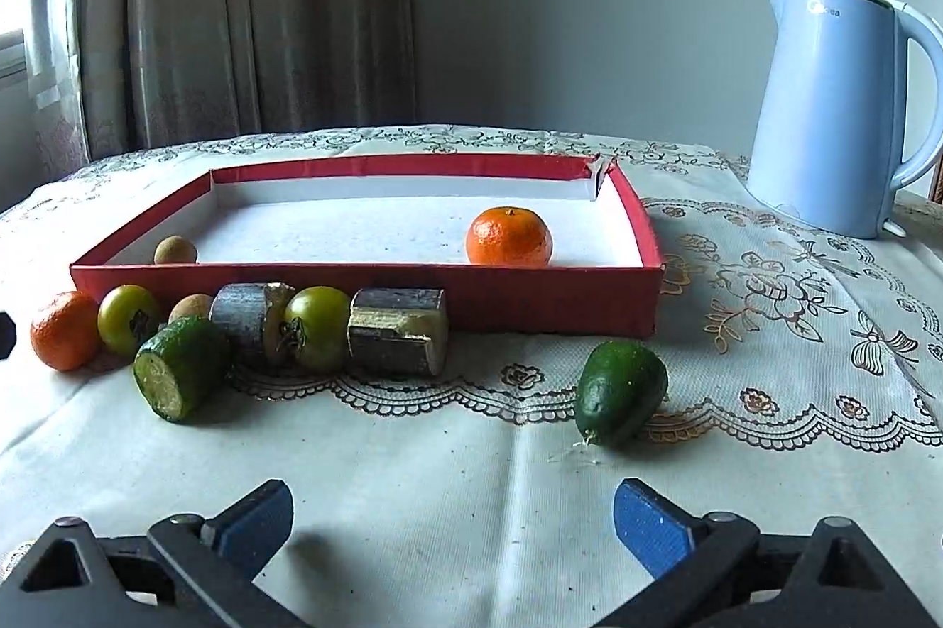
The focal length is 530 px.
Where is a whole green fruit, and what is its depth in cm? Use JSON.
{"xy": [621, 392], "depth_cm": 17.2}
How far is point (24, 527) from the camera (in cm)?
14.2
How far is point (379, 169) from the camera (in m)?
0.383
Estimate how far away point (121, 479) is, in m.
0.167
